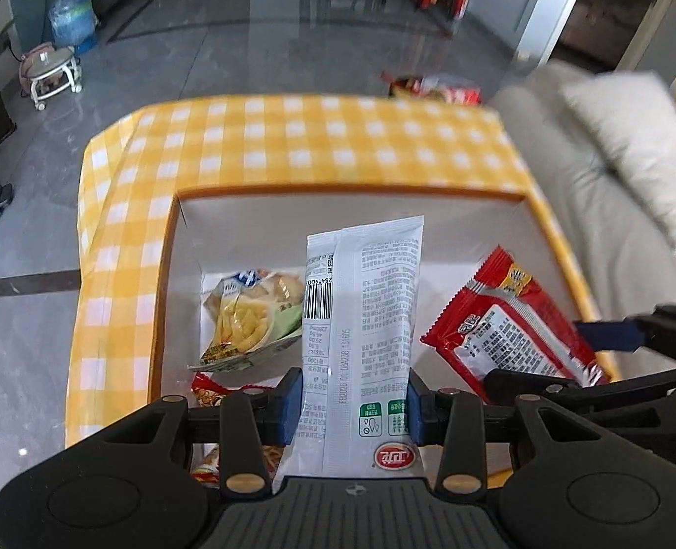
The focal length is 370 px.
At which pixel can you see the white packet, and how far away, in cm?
(363, 314), 14.5 cm

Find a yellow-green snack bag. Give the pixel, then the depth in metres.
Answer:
(249, 319), 0.252 metres

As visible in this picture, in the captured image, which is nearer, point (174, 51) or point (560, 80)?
point (560, 80)

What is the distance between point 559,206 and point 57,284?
114.9 cm

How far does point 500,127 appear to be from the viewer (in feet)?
1.856

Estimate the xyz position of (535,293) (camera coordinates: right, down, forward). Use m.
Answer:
(0.112, 0.010, 0.189)

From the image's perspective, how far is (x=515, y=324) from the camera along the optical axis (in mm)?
176

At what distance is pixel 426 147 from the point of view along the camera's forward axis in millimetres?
489

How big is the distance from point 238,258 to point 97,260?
167mm

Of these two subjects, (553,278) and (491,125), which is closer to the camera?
(553,278)

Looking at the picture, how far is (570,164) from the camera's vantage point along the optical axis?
60.1 cm

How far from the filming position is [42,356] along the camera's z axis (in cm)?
63.3

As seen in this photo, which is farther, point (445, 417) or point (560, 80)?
point (560, 80)

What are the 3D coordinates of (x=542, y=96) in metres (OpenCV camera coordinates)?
(0.473, -0.428, 0.699)

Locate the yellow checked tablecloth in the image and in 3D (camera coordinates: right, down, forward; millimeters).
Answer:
[304,137], at (-46, -183, 469)

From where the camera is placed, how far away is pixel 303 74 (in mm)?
1359

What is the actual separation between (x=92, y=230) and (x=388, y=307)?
0.495 m

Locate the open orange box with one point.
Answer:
(348, 191)

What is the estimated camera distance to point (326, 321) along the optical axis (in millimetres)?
149

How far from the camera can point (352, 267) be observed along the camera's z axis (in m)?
0.154

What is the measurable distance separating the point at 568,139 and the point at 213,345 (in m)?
0.772
